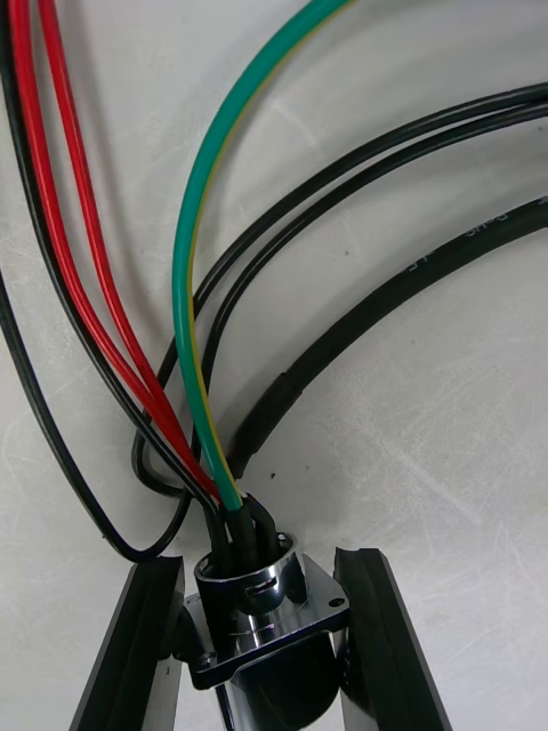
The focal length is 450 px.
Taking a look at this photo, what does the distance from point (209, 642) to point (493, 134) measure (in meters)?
0.102

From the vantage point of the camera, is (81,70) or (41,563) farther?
(41,563)

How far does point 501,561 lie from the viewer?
114mm

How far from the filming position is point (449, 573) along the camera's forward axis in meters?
0.114

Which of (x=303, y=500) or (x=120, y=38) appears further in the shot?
(x=303, y=500)

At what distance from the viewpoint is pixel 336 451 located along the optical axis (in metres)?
0.096

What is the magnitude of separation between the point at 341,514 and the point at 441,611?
0.046 meters

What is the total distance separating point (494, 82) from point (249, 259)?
0.048 meters

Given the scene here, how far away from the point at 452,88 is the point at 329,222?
0.090 ft

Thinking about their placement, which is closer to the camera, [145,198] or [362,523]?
[145,198]

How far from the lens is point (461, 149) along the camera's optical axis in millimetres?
73

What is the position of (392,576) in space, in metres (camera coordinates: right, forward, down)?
(0.024, 0.086, 0.041)

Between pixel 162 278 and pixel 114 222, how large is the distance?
0.012 metres

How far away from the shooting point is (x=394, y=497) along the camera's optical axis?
0.335ft

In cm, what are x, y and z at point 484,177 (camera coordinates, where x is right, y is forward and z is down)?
(3.6, 7.5, -3.2)

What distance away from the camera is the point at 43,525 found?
99 mm

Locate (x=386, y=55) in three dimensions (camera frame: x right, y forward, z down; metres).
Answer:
(0.018, 0.067, -0.047)

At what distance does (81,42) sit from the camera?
64 mm

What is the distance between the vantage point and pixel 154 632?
0.074 m

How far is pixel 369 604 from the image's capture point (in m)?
0.079

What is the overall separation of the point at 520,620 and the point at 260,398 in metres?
0.104
